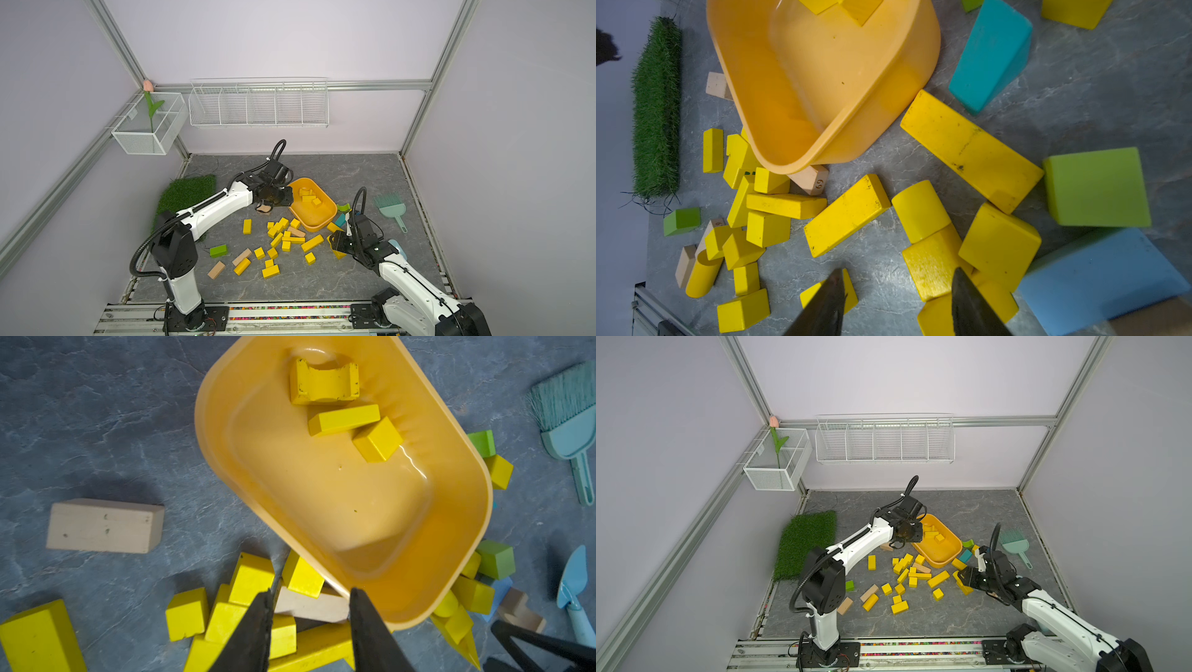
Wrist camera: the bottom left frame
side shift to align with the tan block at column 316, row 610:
0.4 inches to the right
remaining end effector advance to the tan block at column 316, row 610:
3.0 inches
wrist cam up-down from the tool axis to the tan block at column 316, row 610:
4.6 inches down
